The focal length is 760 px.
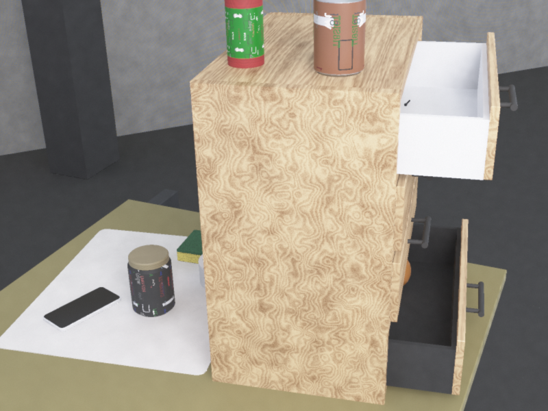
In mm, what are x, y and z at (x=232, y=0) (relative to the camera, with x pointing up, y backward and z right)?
(297, -1096, -60)

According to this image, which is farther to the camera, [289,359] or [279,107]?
[289,359]

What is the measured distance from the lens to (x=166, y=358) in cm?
136.3

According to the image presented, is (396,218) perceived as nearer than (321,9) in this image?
No

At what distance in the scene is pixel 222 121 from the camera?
1.087 m

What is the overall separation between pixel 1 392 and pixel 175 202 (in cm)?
170.0

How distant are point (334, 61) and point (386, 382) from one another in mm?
540

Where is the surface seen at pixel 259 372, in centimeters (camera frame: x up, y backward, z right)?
(-28.1, -127.4, -2.5)

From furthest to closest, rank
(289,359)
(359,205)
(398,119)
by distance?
1. (289,359)
2. (359,205)
3. (398,119)

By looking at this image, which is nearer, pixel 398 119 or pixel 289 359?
pixel 398 119

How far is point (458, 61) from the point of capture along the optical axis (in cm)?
141.0

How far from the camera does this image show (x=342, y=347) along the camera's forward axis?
1211 millimetres

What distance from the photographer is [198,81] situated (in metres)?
1.081

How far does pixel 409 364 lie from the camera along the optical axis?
1229 mm

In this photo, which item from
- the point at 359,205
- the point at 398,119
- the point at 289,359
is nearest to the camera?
the point at 398,119

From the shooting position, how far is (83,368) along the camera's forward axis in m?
1.347

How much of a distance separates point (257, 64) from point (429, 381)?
58.1cm

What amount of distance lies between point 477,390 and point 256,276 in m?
1.326

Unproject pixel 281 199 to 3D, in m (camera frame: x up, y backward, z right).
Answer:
(0.009, -1.120, 0.012)

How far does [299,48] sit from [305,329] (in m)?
0.455

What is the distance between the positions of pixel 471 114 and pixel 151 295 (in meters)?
0.682

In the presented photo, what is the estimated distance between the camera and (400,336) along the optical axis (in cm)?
137.5

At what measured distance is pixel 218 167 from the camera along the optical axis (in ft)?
3.679
